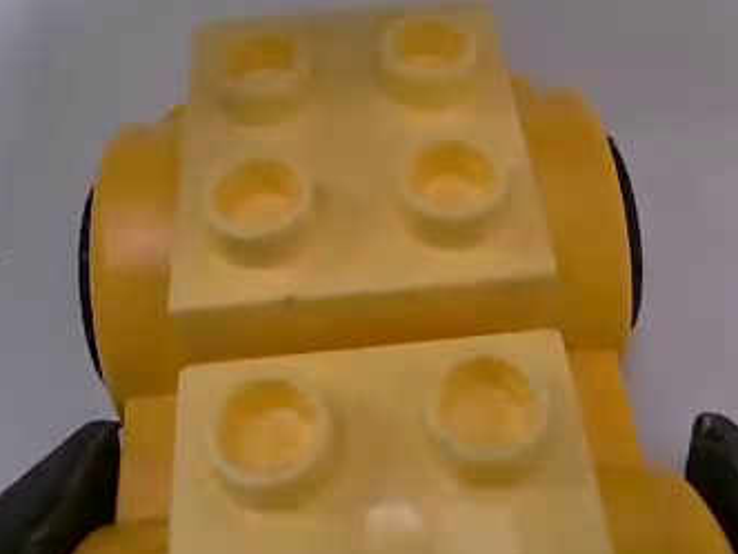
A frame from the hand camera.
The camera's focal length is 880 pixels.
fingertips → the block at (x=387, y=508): 0.03 metres
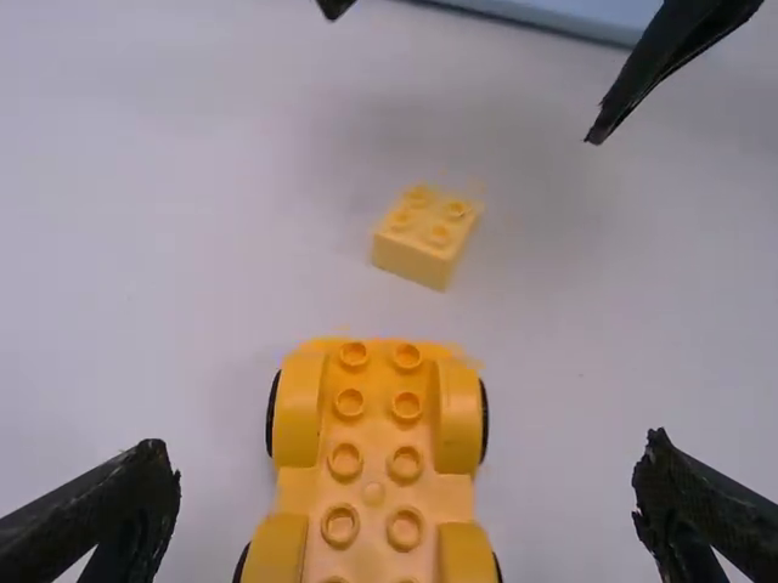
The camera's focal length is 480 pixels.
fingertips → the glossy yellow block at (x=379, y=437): 0.04 metres
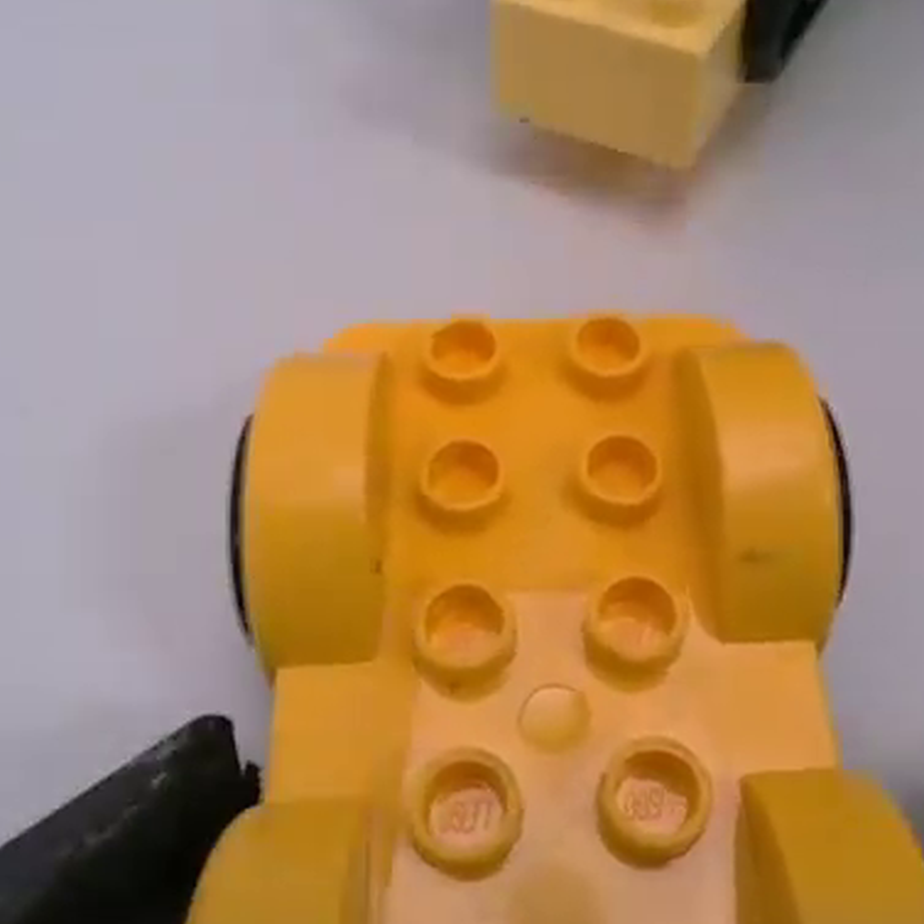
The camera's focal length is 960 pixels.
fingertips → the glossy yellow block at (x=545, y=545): 0.02 metres
